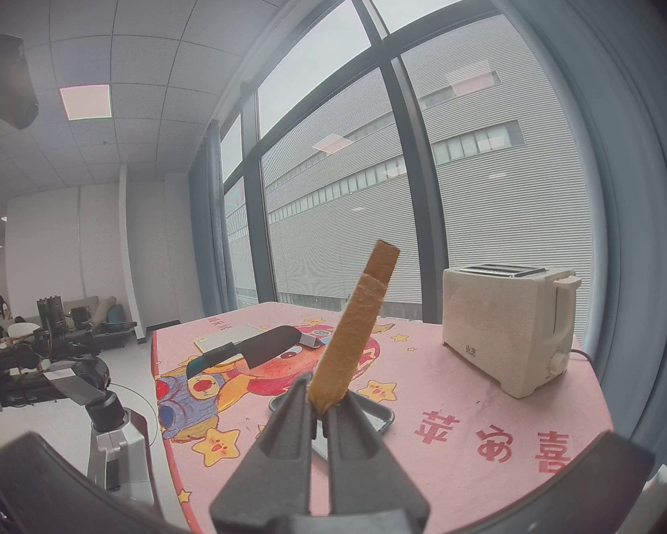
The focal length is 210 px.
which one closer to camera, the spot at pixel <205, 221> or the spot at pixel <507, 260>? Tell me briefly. The spot at pixel <507, 260>, it seems.
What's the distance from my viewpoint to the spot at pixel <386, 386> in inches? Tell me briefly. That's 11.9 inches.
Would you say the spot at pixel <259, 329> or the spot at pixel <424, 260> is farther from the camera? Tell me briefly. The spot at pixel <424, 260>, I'd say.
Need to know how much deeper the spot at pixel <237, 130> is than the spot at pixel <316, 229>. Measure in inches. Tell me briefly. by 25.1 inches
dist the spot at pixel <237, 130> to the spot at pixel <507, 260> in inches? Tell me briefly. Estimated: 103.8 inches.
